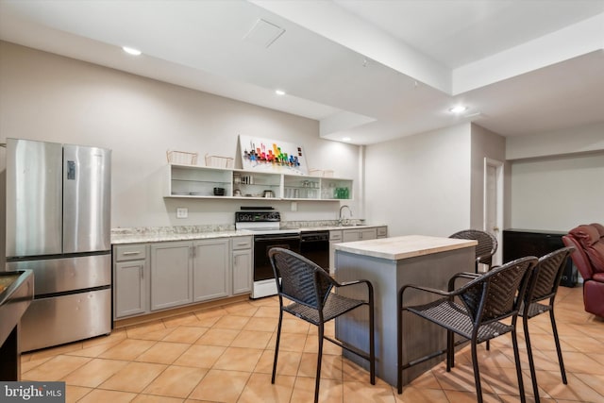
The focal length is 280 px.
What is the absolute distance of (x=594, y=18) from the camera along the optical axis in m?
2.27

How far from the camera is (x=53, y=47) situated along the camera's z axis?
9.45 feet

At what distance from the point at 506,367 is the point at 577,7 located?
9.23 ft

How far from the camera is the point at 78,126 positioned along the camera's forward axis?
311 cm

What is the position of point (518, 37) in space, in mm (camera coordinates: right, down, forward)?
(1959, -1486, 2557)

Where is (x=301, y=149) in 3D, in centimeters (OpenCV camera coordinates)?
(-1, -91, 494)

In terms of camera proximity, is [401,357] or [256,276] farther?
[256,276]

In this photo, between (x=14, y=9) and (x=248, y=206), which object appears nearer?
(x=14, y=9)

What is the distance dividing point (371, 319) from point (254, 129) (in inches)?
134

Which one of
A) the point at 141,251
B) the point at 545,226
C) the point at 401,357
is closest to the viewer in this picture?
the point at 401,357

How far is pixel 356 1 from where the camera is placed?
2186 millimetres

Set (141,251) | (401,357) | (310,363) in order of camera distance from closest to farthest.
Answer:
(401,357)
(310,363)
(141,251)

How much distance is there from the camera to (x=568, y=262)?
14.3 ft

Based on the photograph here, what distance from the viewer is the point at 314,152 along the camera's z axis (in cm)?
517

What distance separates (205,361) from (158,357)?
42 cm

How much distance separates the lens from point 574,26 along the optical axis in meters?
2.36

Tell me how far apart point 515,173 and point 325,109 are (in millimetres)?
3996

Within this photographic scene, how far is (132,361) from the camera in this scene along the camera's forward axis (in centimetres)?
229

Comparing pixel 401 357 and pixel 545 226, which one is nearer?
pixel 401 357

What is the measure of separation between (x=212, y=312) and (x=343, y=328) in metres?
1.79

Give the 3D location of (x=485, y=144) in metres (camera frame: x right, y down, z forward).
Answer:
(2.95, -0.91, 4.54)

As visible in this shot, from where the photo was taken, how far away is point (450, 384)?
1.95 m

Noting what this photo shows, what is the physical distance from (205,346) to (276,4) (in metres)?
2.78
